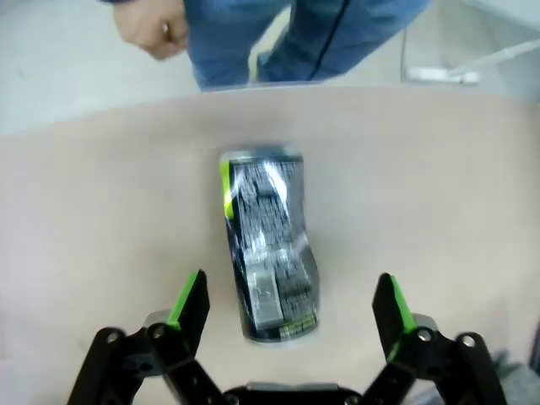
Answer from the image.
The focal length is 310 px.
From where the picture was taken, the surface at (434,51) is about 115.2 centimetres away.
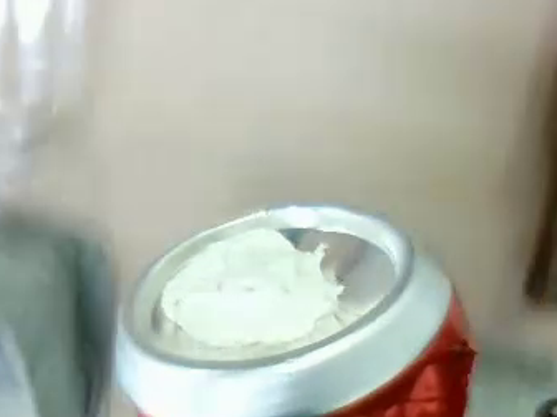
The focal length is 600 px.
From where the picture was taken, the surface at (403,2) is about 28.0 centimetres away.
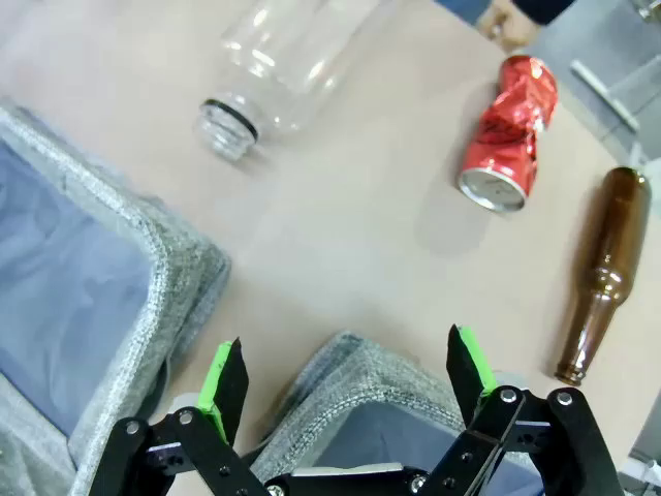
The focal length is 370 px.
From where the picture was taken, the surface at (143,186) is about 24.3 centimetres away.
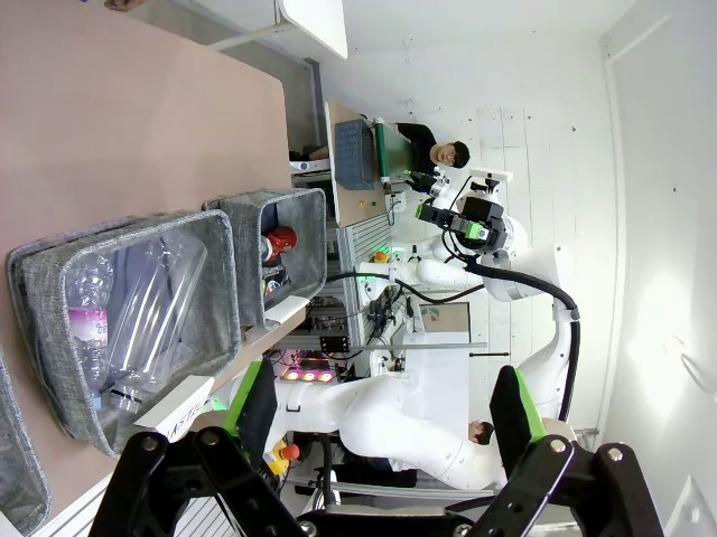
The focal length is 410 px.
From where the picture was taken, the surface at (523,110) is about 280.4 centimetres away.
